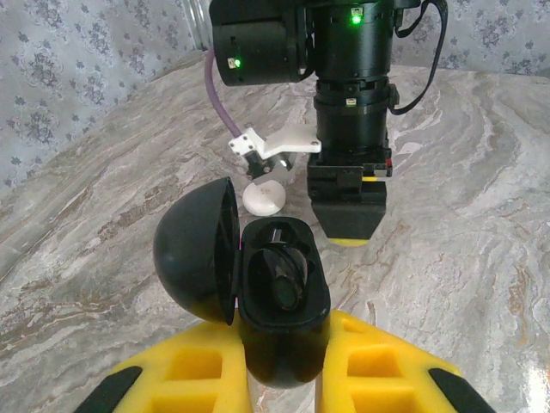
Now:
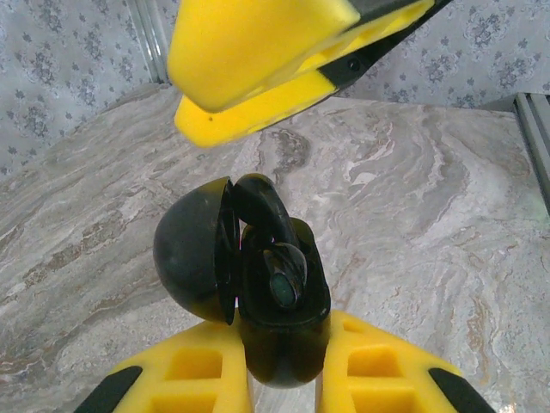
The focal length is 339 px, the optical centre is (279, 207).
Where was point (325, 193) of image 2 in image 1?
hidden
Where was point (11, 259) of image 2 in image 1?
[85, 217]
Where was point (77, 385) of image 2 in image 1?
[153, 325]
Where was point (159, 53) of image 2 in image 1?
[203, 19]
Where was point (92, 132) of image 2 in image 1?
[144, 100]
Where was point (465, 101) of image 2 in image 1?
[521, 66]
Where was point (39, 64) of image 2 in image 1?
[95, 35]
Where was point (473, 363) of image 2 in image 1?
[513, 326]
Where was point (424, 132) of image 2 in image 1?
[475, 101]
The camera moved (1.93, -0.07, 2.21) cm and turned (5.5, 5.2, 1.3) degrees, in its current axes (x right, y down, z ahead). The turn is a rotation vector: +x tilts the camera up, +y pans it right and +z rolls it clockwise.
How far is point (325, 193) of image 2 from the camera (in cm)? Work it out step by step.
Match in image 1: hidden, so can't triangulate
Depth ≈ 41.5 cm
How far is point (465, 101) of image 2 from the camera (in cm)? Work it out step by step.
Match in image 1: (521, 66)
Lens distortion: small
Without the rotation = (521, 66) rotated by (-5.5, -5.2, -1.3) degrees = (468, 105)
Shift in y = 105 - 101 = 4 px, too small to triangulate
Depth ≈ 61.8 cm
